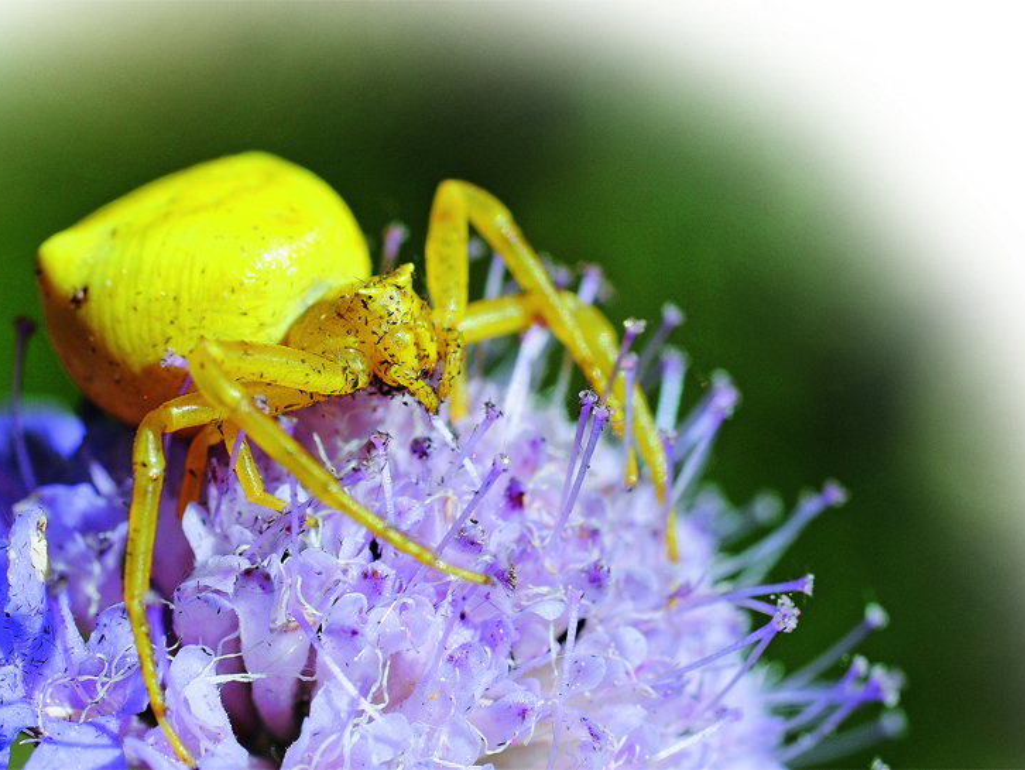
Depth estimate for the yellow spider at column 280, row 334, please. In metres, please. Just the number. 0.03
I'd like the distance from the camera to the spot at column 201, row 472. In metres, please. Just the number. 0.03
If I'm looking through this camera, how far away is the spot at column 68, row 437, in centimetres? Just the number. 3
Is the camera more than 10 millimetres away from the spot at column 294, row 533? yep
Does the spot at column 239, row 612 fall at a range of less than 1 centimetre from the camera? nope
